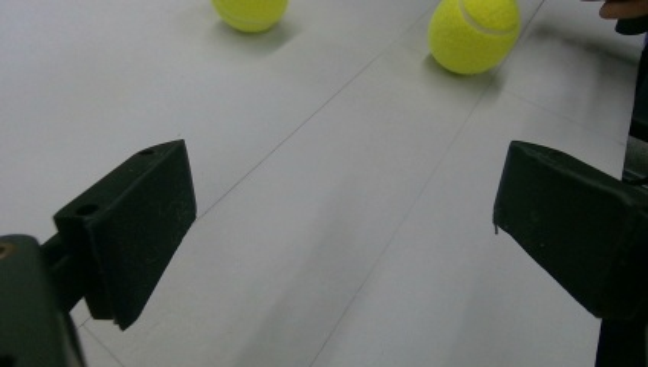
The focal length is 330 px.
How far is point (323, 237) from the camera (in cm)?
18.2
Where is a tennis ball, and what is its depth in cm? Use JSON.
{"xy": [473, 31], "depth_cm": 23.9}
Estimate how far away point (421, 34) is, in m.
0.320
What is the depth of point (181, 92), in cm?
24.0
